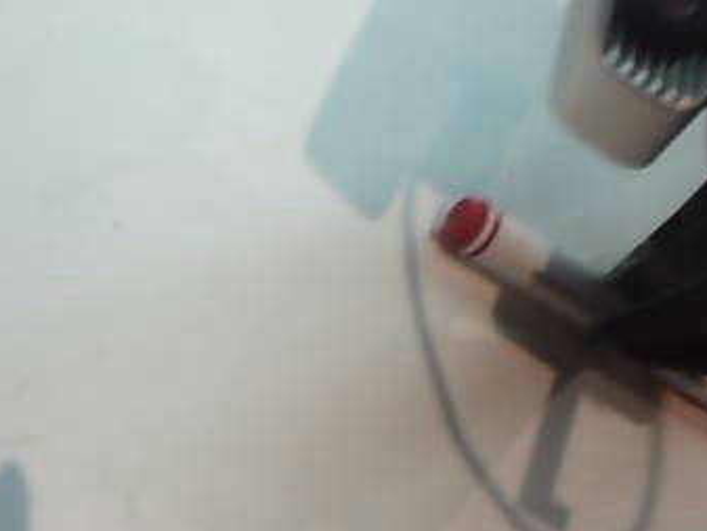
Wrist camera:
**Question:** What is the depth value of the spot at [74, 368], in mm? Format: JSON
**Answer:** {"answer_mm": 216}

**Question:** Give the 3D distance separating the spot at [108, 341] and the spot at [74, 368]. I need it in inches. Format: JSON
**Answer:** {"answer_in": 0.4}

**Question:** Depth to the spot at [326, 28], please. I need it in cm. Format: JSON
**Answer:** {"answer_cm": 27.3}

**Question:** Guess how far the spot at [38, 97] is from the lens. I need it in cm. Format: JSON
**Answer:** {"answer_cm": 22.6}

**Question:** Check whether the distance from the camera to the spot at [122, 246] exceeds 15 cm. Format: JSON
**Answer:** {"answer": true}

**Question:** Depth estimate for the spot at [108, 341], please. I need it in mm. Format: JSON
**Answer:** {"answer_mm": 221}

